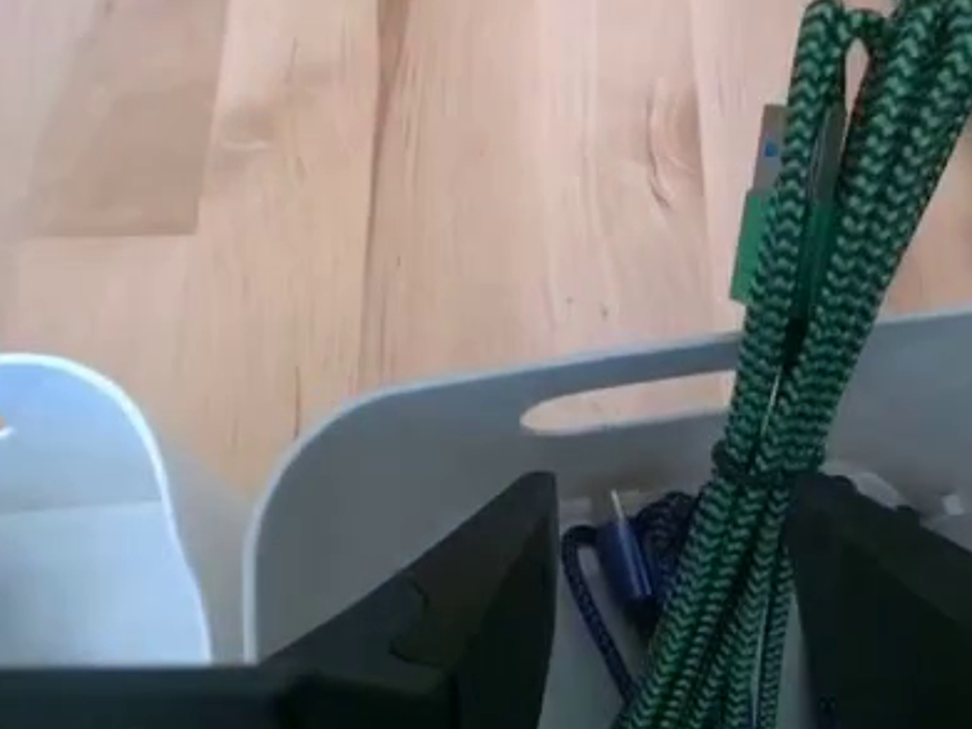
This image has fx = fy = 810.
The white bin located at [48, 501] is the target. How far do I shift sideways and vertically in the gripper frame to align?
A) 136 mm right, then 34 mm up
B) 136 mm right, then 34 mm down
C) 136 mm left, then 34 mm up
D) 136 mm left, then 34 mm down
D) 136 mm left, then 34 mm down
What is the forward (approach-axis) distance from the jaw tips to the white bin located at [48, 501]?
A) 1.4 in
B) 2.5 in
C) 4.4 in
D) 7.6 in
B) 2.5 in
